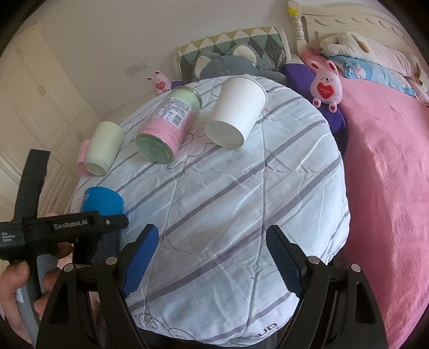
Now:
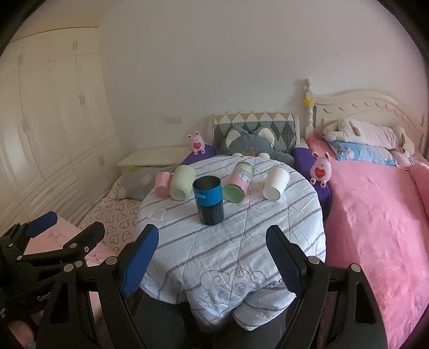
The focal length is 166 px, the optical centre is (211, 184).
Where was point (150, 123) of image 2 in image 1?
[116, 80]
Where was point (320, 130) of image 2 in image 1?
[315, 45]
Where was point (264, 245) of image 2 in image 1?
[194, 276]
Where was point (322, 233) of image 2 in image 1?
[345, 215]
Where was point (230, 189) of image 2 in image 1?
[144, 144]
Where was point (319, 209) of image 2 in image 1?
[338, 162]
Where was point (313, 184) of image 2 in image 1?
[318, 107]
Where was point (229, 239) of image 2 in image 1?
hidden
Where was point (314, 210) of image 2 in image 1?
[327, 166]
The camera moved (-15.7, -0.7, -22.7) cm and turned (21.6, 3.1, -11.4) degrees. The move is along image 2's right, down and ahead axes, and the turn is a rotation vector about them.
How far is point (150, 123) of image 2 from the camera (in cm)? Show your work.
Match in image 1: (116, 80)
Lens distortion: too large to triangulate
Depth ≈ 172.7 cm
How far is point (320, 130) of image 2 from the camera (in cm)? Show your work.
Match in image 1: (315, 45)
Lens distortion: too large to triangulate
Depth ≈ 113.6 cm
